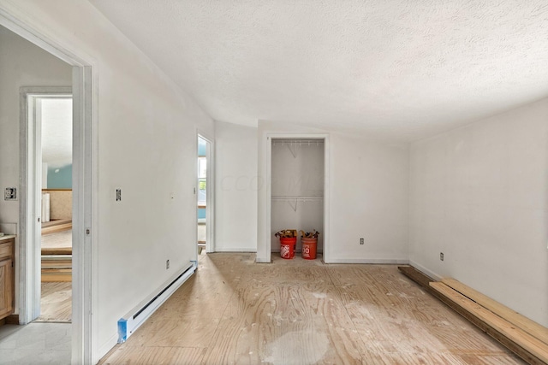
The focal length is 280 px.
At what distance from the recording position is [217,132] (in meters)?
5.21

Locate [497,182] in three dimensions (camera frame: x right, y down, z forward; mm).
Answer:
(2163, 0, 2682)

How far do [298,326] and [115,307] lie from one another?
1503mm

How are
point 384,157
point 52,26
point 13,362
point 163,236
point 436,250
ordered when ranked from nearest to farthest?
point 52,26 < point 13,362 < point 163,236 < point 436,250 < point 384,157

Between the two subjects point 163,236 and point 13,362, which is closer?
point 13,362

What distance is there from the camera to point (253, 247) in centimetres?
521

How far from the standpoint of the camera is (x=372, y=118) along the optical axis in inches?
132

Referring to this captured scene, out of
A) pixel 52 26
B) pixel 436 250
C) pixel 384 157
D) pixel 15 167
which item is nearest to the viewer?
pixel 52 26

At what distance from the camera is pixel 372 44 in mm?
1740

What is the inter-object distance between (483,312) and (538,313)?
1.19 feet

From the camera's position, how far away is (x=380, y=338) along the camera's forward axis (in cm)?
225

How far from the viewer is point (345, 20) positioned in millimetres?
1562

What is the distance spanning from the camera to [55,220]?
5.14 meters

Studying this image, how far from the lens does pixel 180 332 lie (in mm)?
2348

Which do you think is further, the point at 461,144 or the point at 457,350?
the point at 461,144

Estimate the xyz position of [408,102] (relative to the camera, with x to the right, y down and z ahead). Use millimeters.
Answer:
(1252, -752, 2584)

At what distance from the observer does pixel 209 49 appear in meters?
2.14

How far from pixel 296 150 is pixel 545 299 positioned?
379 cm

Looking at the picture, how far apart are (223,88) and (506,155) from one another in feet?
9.44

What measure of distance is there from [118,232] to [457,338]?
285 cm

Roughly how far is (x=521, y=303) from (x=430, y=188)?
1.78m

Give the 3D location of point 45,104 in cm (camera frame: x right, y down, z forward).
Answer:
(-370, -126, 448)

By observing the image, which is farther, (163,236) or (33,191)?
(163,236)
